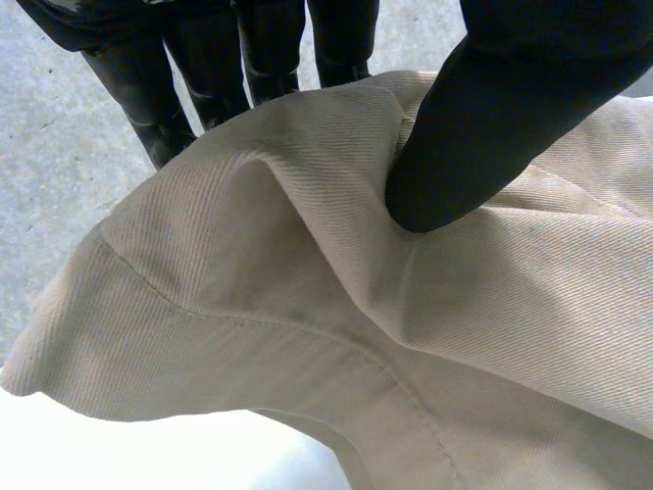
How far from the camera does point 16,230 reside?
1.669 ft

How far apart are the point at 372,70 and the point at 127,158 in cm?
43.5

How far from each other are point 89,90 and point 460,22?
0.674 m

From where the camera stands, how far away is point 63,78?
0.503 metres

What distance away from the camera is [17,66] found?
48.1 centimetres

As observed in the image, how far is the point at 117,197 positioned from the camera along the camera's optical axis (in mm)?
557

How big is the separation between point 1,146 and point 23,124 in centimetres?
3.8

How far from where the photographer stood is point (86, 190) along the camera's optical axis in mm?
537

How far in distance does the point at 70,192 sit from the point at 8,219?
0.078m

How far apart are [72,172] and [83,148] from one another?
34 millimetres

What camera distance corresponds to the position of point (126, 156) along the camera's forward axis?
553mm

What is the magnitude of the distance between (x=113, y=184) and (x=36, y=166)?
0.089 m

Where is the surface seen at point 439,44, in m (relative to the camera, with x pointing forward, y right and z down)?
(0.768, 0.216, -0.394)

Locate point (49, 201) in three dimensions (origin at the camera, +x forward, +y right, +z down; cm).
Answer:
(52.0, -36.4, -6.1)

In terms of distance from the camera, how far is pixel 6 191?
49.7 centimetres

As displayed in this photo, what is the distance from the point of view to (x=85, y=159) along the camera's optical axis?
0.530m

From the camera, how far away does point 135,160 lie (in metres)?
0.558

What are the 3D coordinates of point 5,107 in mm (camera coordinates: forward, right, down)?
(482, -390, -171)
